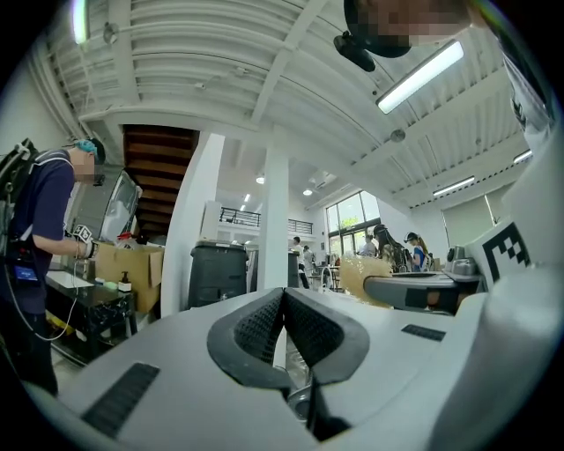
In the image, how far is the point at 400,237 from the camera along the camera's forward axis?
4.279m

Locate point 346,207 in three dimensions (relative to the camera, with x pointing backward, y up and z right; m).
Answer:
(-6.056, 0.830, 3.199)

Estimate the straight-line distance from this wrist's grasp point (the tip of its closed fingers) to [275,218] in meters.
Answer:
1.308

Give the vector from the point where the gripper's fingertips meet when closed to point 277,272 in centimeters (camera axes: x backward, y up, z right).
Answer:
(-114.0, -41.8, -4.6)

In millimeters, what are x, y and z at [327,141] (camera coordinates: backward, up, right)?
(-2129, 1524, 847)

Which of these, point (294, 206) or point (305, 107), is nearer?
point (305, 107)

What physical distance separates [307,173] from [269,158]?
100.81 inches

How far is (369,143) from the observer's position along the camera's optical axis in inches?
79.61

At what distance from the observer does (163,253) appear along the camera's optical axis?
41.82 inches

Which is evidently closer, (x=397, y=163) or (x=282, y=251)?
(x=282, y=251)

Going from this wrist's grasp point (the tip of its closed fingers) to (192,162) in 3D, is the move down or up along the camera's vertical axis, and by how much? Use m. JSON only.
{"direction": "up", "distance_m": 0.838}

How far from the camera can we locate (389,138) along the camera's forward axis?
5.964ft

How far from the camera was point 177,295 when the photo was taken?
1.067 m

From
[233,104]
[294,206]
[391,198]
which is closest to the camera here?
[233,104]

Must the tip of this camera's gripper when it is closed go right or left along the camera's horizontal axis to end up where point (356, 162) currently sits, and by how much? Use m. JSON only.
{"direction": "right", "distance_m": 1.643}

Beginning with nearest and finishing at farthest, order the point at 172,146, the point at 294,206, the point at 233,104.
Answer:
the point at 233,104
the point at 172,146
the point at 294,206

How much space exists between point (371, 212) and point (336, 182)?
221.3 cm

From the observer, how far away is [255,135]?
1.735 metres

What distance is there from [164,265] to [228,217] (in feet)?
14.742

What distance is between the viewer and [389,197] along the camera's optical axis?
11.341 feet

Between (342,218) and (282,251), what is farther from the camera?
(342,218)

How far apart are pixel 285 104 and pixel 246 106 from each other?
1.852 ft

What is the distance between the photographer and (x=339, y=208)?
620.9 cm

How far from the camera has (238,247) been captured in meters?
1.494

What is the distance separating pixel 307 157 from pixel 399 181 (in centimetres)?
304.3

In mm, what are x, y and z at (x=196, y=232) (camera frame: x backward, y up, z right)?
(-1956, -140, -1387)

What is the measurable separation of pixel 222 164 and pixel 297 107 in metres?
2.691
